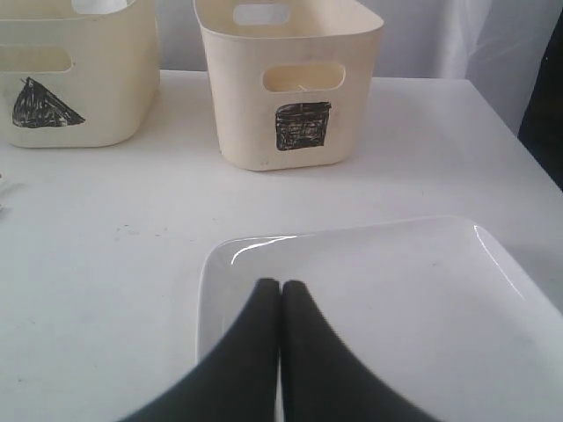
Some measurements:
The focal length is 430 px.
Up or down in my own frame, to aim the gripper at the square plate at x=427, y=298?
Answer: Down.
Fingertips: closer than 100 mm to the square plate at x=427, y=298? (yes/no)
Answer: No.
